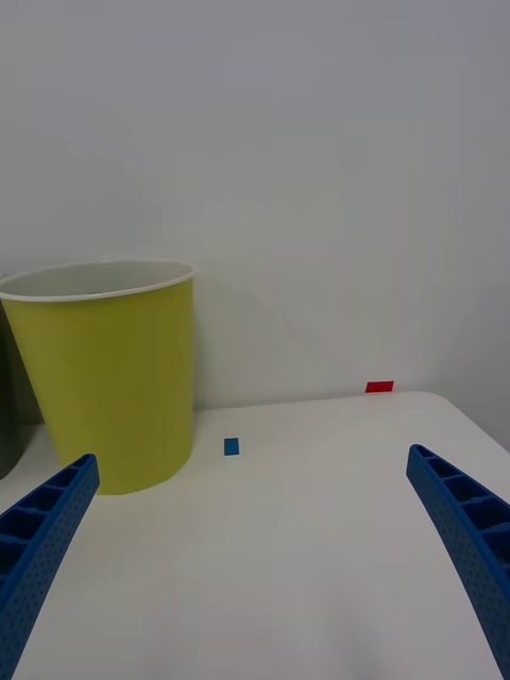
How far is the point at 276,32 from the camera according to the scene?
46.7 cm

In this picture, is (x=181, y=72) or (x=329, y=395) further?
(x=329, y=395)

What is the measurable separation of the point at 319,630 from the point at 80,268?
46.3cm

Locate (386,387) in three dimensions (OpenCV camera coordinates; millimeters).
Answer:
(211, 74, 663)

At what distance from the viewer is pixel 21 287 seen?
0.462 metres

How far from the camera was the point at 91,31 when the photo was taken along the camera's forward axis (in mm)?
451

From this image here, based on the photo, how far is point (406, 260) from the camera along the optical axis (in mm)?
585

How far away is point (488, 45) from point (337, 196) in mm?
240

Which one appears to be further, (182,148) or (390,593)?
(182,148)

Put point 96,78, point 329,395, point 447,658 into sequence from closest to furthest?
point 447,658, point 96,78, point 329,395

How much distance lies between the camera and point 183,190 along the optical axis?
0.522m

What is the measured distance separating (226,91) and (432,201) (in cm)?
30.0

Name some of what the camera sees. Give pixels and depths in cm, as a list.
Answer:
- light green bin (112, 372): 40.0 cm

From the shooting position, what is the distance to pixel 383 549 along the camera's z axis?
1.235ft

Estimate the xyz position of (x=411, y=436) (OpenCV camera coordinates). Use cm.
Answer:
(20.8, 12.6, 54.7)

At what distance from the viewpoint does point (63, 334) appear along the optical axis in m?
0.374

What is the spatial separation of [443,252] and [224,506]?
0.448 m

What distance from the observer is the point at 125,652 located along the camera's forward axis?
0.299 metres
